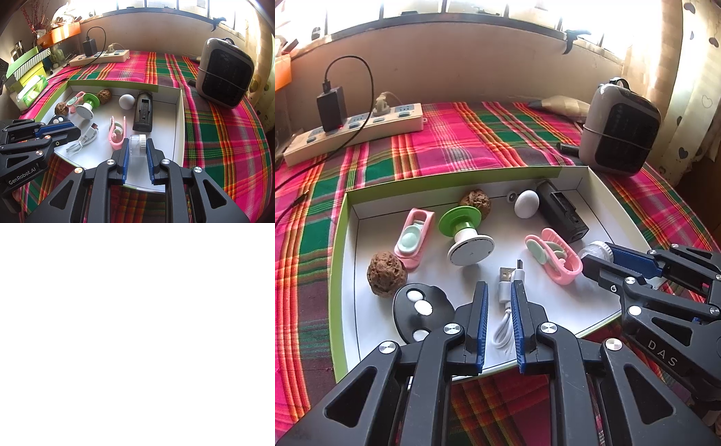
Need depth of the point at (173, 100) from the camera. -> 17.1 cm
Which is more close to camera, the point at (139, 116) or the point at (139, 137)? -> the point at (139, 137)
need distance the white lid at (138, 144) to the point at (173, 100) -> 10.3 cm
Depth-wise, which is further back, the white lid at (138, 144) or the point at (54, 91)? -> the point at (54, 91)
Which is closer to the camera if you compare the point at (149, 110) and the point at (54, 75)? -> the point at (149, 110)
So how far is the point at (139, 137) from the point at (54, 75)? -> 46.5 cm
